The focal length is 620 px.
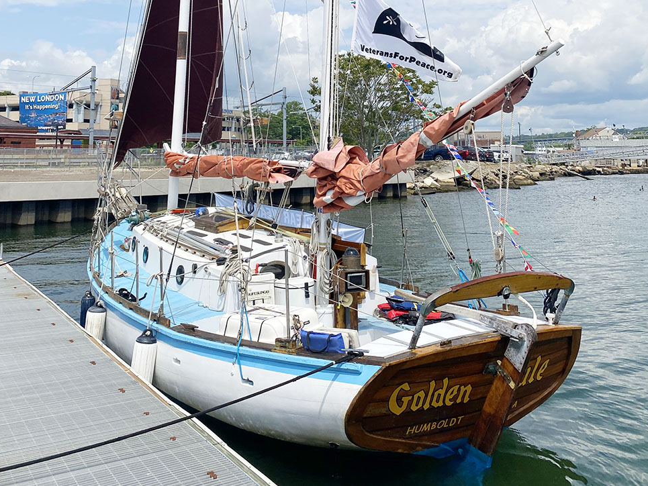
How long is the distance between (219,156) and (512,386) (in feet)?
25.0

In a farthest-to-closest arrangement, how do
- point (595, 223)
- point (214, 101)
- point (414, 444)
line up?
1. point (595, 223)
2. point (214, 101)
3. point (414, 444)

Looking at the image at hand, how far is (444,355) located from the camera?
7910mm

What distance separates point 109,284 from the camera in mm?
14140

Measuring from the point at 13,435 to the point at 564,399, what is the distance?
32.1 feet

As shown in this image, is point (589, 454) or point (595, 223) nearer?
point (589, 454)

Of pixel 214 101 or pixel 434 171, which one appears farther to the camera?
pixel 434 171

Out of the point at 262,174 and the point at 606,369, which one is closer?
the point at 262,174

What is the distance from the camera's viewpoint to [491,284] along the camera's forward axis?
8105 mm

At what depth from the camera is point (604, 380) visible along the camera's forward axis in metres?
13.0

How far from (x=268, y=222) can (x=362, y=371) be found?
25.9 feet

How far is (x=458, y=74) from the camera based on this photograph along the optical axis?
10.2 metres

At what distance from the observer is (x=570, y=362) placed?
9534 mm

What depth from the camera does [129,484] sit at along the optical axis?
272 inches

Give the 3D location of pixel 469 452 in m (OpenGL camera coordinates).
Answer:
(2.11, -3.04, -9.02)

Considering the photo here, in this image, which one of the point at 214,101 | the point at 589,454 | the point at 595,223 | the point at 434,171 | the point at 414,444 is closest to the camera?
the point at 414,444

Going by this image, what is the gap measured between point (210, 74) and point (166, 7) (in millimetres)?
2283

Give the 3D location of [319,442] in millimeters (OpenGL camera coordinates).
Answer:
(-64, -2714, -8461)

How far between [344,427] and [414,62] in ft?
19.5

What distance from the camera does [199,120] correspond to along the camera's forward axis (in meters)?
18.8

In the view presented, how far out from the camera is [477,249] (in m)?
28.5

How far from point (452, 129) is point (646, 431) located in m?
6.61

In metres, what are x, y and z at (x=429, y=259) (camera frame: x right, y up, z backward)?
(4.43, -0.69, -26.12)
